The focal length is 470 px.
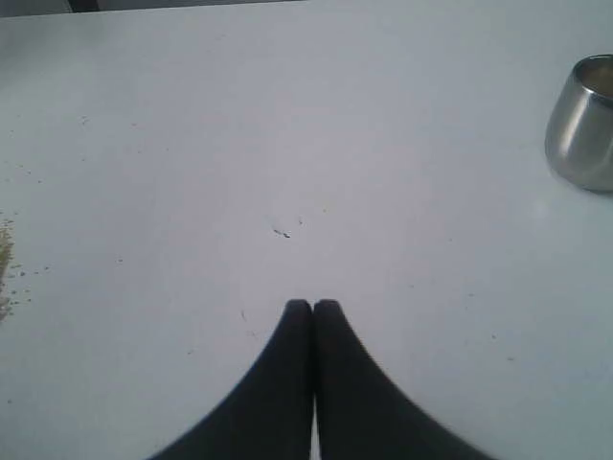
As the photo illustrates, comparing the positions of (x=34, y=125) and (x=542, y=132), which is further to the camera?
(x=34, y=125)

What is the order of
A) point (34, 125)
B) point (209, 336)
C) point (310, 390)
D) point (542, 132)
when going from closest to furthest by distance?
point (310, 390), point (209, 336), point (542, 132), point (34, 125)

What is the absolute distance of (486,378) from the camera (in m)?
0.244

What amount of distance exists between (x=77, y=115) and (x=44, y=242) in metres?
0.175

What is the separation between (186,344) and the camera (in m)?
0.269

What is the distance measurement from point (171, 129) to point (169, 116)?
24 mm

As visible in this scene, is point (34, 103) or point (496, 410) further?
point (34, 103)

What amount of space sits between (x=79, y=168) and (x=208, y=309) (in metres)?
0.198

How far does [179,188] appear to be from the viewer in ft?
1.217

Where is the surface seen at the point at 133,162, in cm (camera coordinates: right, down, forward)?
(-14.5, -3.9, 40.0)

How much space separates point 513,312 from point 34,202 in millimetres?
348

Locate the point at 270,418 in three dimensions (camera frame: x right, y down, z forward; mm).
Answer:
(-5, 30, 68)

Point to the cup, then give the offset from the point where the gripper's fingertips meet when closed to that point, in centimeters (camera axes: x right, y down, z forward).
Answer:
(582, 125), offset (17.7, -8.6, 18.7)

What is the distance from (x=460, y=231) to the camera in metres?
0.318

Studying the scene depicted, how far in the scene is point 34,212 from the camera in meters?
0.361

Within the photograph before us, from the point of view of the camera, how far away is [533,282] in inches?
11.20

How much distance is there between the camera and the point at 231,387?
24.9 cm

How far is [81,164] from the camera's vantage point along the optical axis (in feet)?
1.320
